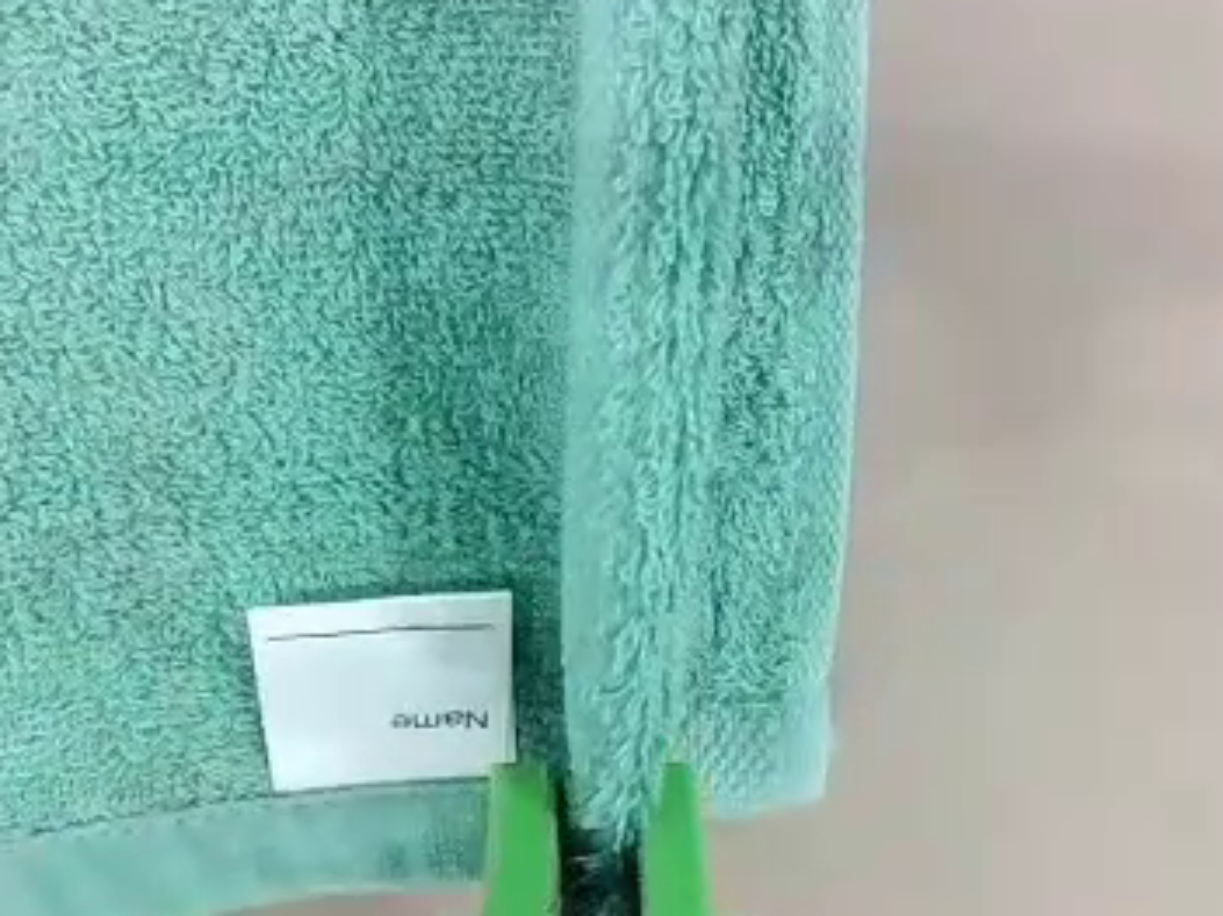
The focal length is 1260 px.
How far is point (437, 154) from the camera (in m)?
0.130
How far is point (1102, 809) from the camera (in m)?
0.201
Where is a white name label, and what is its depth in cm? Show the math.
Position in the image: (381, 687)
Endpoints: (260, 700), (510, 684)
Span in the image = sqrt((510 - 260)^2 + (700 - 684)^2) = 251 px
True span ≈ 3.1 cm
Distance from the camera = focal length * true span / span in the image = 1260 * 3.1 / 251 = 15.6 cm
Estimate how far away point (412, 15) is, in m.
0.124
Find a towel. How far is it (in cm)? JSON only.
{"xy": [26, 193], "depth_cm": 12.4}
